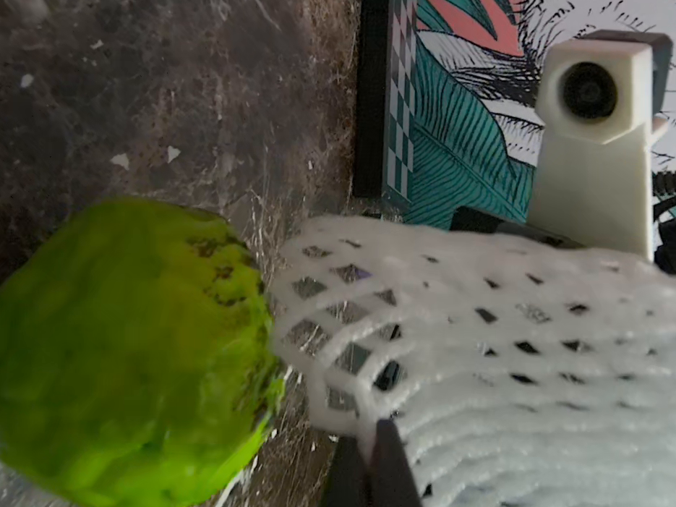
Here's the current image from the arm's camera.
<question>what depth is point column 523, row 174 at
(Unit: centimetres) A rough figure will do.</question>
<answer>Looks like 65 centimetres.</answer>
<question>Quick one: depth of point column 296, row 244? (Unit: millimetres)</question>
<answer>Somewhere near 119 millimetres.</answer>
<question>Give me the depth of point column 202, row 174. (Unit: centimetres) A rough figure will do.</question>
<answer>Depth: 22 centimetres.</answer>
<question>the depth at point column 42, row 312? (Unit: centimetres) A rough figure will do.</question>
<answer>Roughly 11 centimetres.</answer>
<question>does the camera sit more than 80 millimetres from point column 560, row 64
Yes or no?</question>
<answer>Yes.</answer>
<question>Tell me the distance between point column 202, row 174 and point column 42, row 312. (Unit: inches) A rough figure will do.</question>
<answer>~5 inches</answer>
